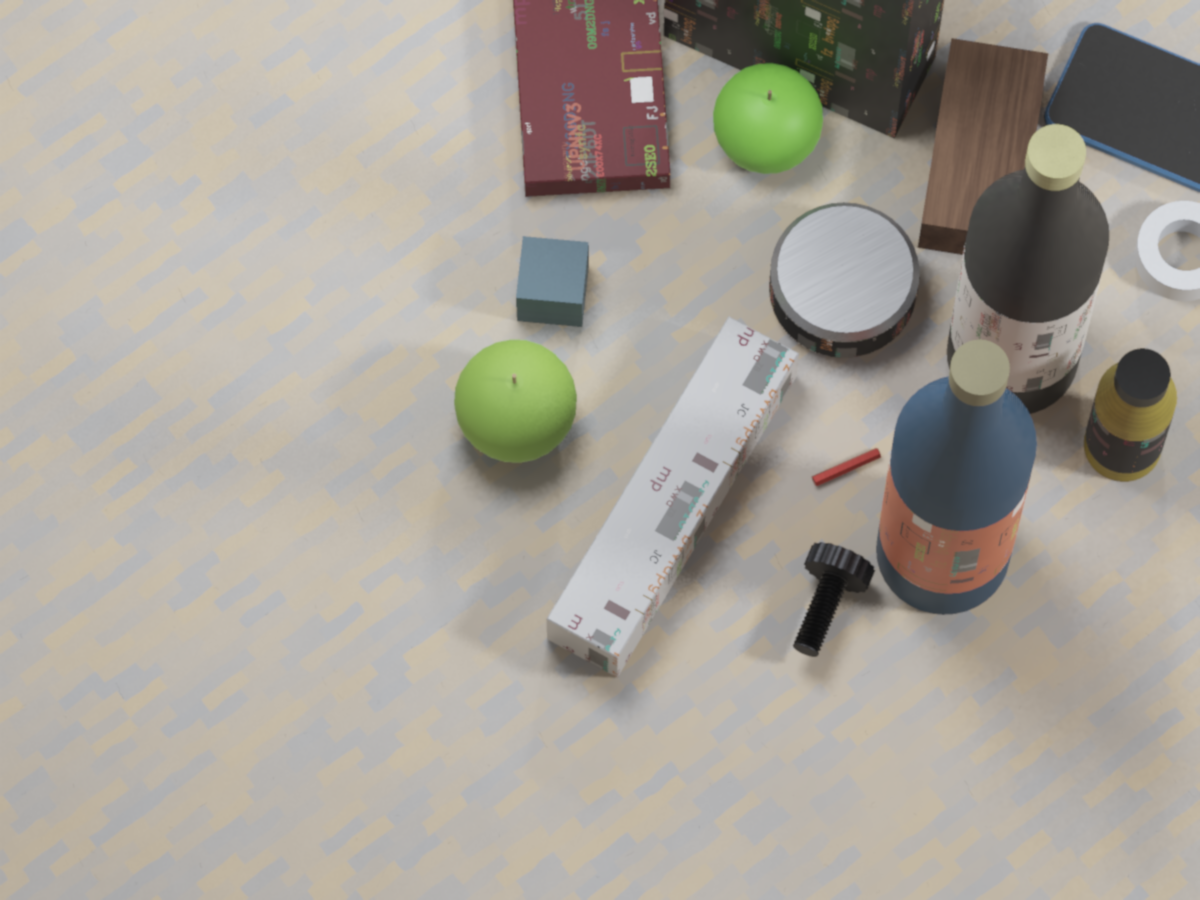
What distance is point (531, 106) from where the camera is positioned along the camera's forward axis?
2916 mm

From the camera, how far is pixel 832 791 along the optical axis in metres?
2.805

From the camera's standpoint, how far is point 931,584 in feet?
9.154

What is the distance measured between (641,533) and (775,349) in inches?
5.24

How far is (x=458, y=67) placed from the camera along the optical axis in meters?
2.949

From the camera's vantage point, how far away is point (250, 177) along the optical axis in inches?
115.20

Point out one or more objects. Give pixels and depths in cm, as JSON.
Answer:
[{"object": "box", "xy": [672, 497], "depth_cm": 282.0}, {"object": "block", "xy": [552, 281], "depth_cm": 286.4}]

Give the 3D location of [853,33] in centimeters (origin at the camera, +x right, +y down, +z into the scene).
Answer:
(14.2, -23.3, 282.5)

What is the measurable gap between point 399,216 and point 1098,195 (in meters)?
0.405

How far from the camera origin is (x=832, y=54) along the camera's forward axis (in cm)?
286.5

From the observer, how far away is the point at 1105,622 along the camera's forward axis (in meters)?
2.837

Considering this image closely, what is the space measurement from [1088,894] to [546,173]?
51.7cm

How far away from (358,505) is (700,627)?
0.206 m

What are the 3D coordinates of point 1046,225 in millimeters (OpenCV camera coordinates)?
(235, -118, 2660)

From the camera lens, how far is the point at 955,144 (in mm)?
2891
